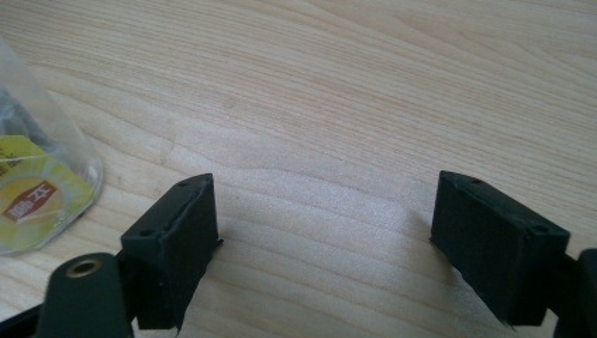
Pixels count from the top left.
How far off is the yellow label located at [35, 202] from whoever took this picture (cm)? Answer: 9.8
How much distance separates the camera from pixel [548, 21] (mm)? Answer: 163
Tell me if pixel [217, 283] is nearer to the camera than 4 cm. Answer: no
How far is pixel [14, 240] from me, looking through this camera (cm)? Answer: 9.8
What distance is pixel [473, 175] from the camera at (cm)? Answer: 11.8
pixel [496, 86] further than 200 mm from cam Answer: no
